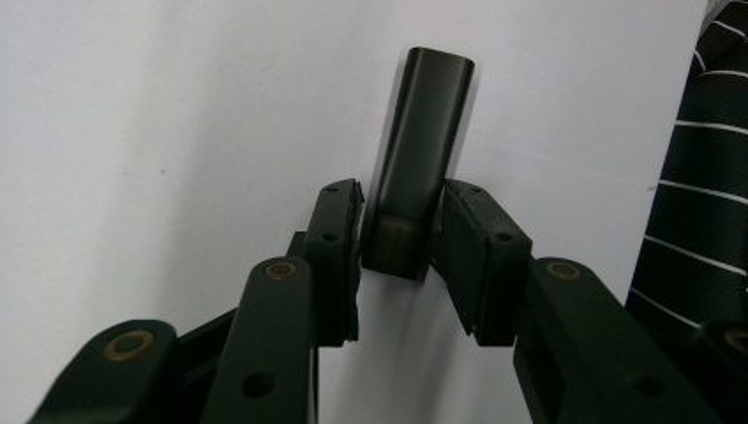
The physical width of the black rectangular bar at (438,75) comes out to 0.6in.
